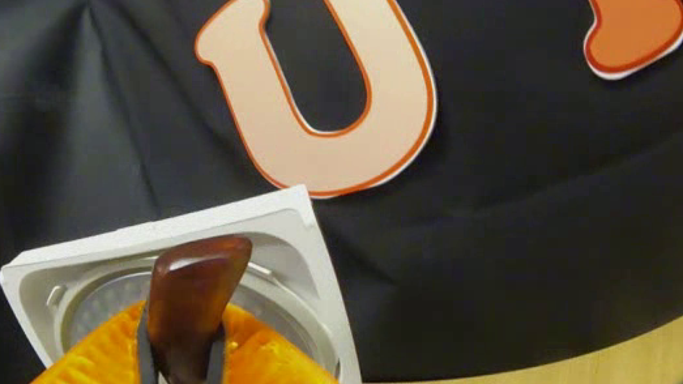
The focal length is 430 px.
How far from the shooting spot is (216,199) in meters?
0.637

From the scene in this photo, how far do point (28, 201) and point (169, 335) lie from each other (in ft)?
2.918

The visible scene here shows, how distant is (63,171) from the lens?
0.814 metres

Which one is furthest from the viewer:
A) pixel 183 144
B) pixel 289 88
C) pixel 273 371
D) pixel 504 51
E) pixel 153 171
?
pixel 153 171

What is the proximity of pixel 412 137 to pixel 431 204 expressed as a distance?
0.268ft

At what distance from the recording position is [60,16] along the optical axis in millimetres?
812

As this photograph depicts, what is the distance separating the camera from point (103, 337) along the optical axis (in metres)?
0.103

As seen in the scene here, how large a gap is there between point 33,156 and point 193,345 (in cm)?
93.1

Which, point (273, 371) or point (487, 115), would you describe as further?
point (487, 115)

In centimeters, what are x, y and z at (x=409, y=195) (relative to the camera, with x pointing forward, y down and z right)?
(44.9, 0.6, 7.4)

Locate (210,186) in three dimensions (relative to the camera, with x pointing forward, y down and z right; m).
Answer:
(0.634, -0.009, -0.202)

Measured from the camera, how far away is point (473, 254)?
439 millimetres

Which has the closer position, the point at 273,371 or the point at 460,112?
the point at 273,371

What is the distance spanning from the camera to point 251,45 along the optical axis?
18.99 inches

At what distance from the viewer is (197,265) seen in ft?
0.326

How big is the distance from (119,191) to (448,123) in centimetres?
72.6

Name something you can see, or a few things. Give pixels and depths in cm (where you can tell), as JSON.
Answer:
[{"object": "lid", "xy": [302, 259]}, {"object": "spoon handle", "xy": [191, 303], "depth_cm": 10.3}]

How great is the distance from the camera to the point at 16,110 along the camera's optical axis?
74.1cm
